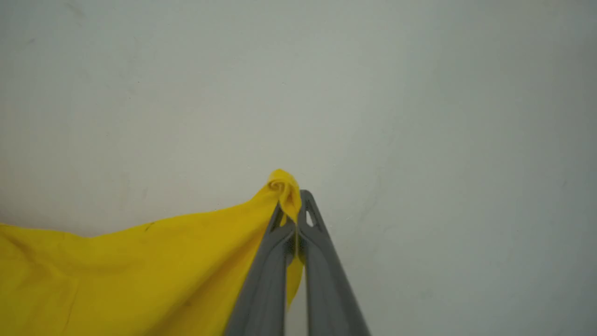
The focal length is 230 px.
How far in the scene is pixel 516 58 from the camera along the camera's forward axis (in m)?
0.246

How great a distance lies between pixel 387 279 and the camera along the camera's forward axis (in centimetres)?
24.3

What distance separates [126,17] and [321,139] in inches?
10.05

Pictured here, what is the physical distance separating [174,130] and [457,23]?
325 mm

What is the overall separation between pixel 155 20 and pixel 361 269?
349 mm

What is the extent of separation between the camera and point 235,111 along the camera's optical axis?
0.232 metres

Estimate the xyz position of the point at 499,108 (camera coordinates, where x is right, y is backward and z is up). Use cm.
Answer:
(22.6, -24.8, 6.6)

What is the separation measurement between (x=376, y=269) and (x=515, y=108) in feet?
0.780

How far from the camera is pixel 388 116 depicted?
0.761ft

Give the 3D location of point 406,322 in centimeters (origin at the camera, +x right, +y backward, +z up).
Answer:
(12.2, -25.0, -17.2)

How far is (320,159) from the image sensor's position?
22.2 cm

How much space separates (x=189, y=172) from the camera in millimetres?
209

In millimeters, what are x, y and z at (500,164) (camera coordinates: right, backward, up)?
(226, -248, 5)

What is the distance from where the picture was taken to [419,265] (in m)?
0.243

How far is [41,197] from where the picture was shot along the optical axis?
201 millimetres

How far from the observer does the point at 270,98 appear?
236mm

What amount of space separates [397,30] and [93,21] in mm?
338

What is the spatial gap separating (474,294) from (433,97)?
22.7cm
